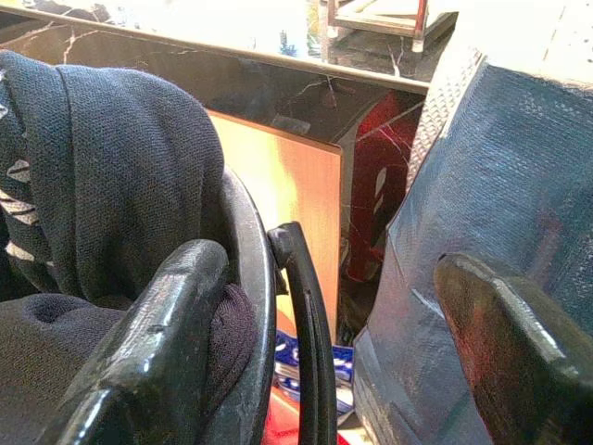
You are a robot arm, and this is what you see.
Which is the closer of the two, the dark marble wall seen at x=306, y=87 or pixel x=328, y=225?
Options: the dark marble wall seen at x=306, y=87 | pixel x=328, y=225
the dark marble wall seen at x=306, y=87

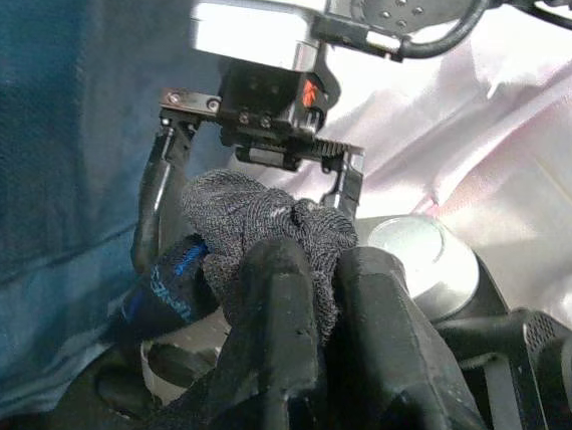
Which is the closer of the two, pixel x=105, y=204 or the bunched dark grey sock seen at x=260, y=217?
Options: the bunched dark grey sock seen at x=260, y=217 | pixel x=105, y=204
the bunched dark grey sock seen at x=260, y=217

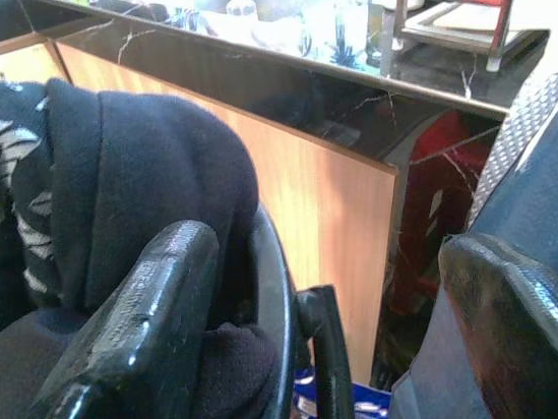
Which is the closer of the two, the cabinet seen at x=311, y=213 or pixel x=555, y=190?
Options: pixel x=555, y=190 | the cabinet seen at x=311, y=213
pixel x=555, y=190

